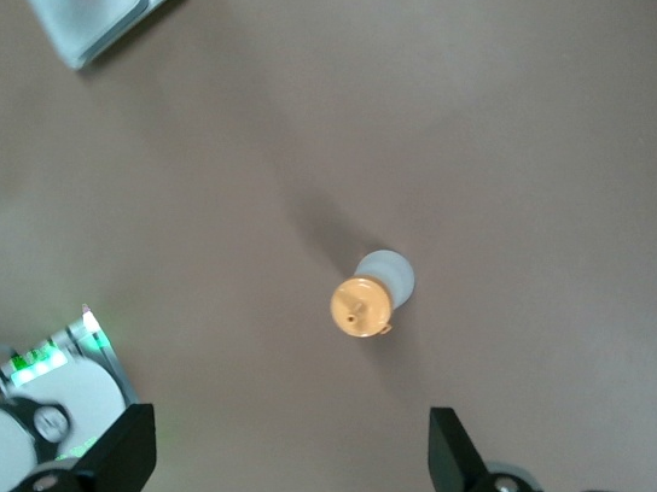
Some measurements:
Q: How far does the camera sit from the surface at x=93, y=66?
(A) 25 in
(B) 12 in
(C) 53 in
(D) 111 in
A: (A)
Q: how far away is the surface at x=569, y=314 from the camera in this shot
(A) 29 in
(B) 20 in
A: (B)
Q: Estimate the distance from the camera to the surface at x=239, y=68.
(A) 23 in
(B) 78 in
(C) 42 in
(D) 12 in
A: (A)
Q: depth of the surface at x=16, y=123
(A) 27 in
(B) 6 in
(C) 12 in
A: (A)
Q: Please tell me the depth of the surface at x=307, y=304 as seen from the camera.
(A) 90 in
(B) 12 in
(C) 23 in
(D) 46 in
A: (C)
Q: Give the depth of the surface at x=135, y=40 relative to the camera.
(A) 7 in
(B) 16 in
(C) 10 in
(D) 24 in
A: (D)
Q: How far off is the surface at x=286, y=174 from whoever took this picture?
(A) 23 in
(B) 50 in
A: (A)
